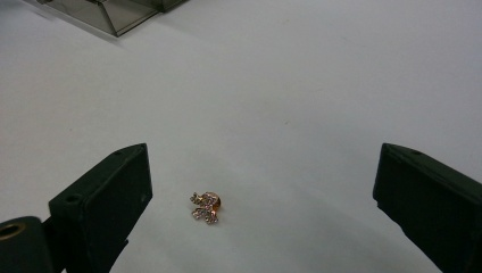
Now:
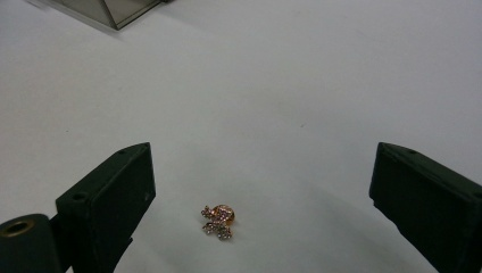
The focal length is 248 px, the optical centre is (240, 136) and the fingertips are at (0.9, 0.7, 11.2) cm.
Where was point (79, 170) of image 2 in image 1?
[81, 164]
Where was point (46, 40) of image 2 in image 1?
[51, 47]
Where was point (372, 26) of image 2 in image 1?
[360, 33]
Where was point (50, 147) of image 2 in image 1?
[55, 144]
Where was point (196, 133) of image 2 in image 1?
[189, 131]
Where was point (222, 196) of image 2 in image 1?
[211, 186]
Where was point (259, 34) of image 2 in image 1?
[252, 42]
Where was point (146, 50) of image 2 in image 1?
[144, 56]
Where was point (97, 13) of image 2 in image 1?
[99, 21]
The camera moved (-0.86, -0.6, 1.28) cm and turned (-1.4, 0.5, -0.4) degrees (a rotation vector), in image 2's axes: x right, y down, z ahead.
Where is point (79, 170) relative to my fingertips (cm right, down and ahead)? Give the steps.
Same point in image 1: (81, 164)
Lens distortion: small
Without the rotation = (81, 164) rotated by (1.4, -0.5, 0.4) degrees = (78, 157)
Parallax in y = 157 - 170 = -13 px
Pixels from centre = 157 - 136 = 21 px
Depth = (focal length × move down - pixels from centre × move ahead) / parallax = (248 × (-0.6) - 21 × 1.28) / (-13) = (-148.8 - 26.88) / (-13) = -175.68 / (-13) = 13.5 cm
Right of the camera = (x - centre x) × depth / focal length = (79 - 240) × 13.5 / 248 = -8.8 cm
Down from the camera = (y - centre y) × depth / focal length = (170 - 136) × 13.5 / 248 = 1.9 cm
From the fingertips = (right, down, depth) - fingertips = (-8.8, 1.9, 13.5) - (0.9, 0.7, 11.2) = (-9.7, 1.2, 2.3) cm
Is that point where the fingertips would close? no
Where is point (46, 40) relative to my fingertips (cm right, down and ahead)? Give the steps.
Same point in image 1: (51, 47)
Lens distortion: small
Without the rotation = (51, 47) rotated by (1.4, -0.5, 0.4) degrees = (46, 38)
Parallax in y = 38 - 40 = -2 px, too small to triangulate
Estimated depth ≈ 20.7 cm
Right of the camera ≈ -16.4 cm
Down from the camera ≈ -8.1 cm
From the fingertips = (right, down, depth) - fingertips = (-16.4, -8.1, 20.7) - (0.9, 0.7, 11.2) = (-17.3, -8.8, 9.5) cm
Is that point where the fingertips would close? no
